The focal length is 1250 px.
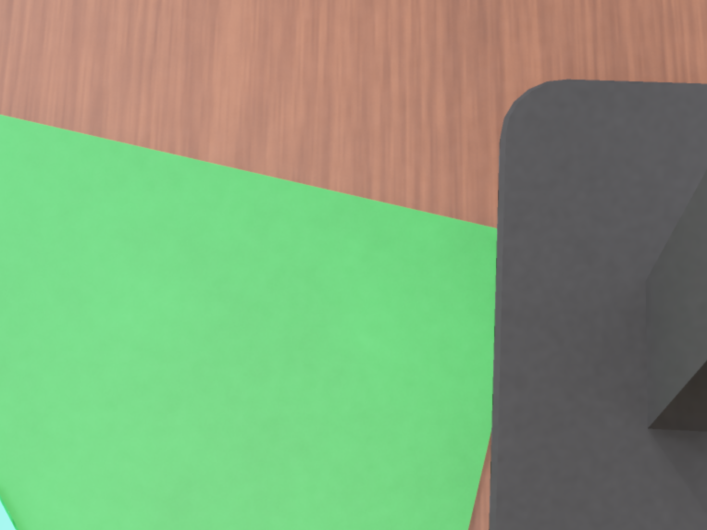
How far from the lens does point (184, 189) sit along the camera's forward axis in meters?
0.492

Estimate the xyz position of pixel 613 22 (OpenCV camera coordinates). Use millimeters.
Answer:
(105, -98, 507)

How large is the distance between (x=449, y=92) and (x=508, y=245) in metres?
0.072

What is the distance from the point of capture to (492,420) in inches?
17.69

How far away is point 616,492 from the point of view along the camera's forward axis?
0.437 meters

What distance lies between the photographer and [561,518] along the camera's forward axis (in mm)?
435

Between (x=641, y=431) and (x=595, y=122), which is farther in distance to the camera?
(x=595, y=122)

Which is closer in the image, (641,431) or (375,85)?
(641,431)

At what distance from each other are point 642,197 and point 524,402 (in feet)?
0.300

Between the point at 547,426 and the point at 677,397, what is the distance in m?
0.063

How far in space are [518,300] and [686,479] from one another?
0.284 ft

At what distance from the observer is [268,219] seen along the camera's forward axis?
1.594 ft

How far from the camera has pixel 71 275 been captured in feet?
1.584

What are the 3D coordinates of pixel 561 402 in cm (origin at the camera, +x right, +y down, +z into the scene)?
(7.4, 4.9, 44.8)

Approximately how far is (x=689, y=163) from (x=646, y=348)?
0.247 feet

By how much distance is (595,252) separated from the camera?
46.5cm

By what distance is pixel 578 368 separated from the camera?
45.2 centimetres

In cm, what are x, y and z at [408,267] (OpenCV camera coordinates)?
(2.1, 0.1, 47.7)

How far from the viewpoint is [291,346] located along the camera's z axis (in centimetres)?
46.9

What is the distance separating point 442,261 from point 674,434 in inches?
4.17
